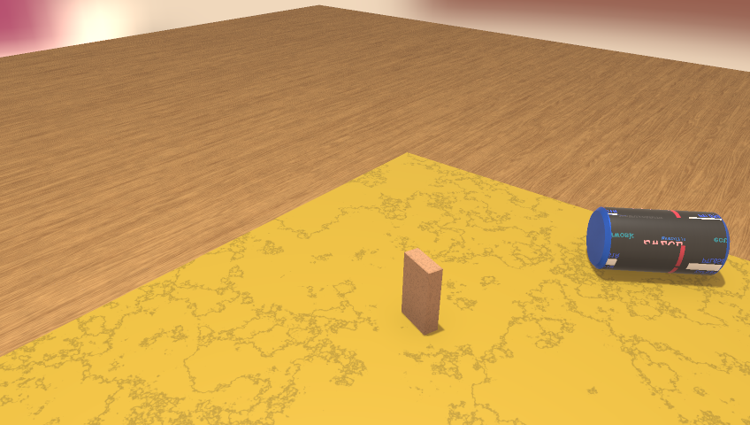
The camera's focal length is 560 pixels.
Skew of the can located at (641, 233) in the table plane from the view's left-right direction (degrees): 4°
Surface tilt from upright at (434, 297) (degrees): 0°
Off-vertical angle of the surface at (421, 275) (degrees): 0°
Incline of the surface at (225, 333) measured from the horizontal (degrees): 0°
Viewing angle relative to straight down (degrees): 61°
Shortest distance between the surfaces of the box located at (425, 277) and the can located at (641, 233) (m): 0.193 meters
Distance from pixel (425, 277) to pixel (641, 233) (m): 0.241 meters
